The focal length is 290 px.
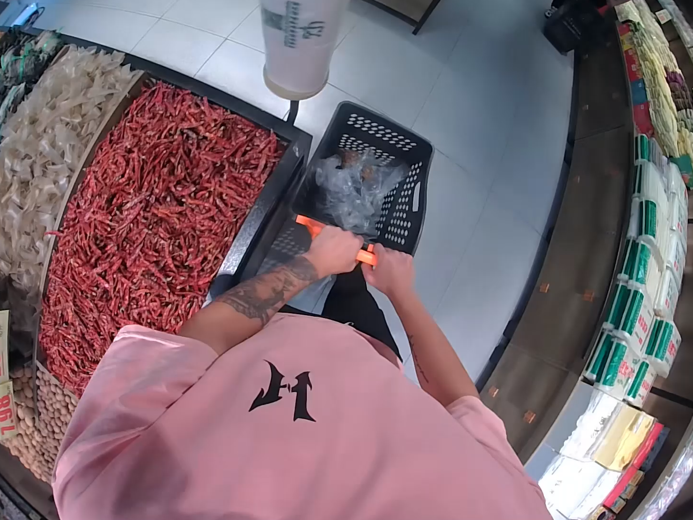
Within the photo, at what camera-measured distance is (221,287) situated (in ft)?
1.650

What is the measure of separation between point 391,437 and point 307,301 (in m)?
1.257

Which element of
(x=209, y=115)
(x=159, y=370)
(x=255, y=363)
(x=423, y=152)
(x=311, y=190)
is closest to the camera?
(x=159, y=370)

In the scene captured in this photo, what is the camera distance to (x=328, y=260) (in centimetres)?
53.3

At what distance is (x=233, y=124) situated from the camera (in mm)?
497

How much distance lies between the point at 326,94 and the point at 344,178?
0.611 m

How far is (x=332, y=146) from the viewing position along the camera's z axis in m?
1.207

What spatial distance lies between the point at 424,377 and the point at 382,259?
238 mm

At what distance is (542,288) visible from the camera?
61.05 inches

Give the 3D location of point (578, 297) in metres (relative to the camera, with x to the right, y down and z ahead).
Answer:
(1.310, 0.229, 1.258)

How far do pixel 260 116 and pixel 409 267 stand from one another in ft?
1.370

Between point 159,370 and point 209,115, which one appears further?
point 209,115

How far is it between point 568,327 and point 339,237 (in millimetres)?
1494

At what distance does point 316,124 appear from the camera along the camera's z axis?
4.701ft

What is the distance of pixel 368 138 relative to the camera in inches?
45.16

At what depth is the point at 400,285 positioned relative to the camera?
560 millimetres

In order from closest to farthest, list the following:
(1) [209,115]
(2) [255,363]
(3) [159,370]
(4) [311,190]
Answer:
1. (3) [159,370]
2. (2) [255,363]
3. (1) [209,115]
4. (4) [311,190]

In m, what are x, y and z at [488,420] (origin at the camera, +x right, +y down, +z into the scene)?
(0.196, 0.224, 0.325)

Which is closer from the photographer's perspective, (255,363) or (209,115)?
(255,363)

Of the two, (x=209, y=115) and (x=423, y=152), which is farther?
(x=423, y=152)

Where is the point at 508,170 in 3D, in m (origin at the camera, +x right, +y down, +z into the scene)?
(1.081, -0.577, 1.664)

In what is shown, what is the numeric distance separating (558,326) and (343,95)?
1.799 m

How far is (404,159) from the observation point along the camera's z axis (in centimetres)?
112.4
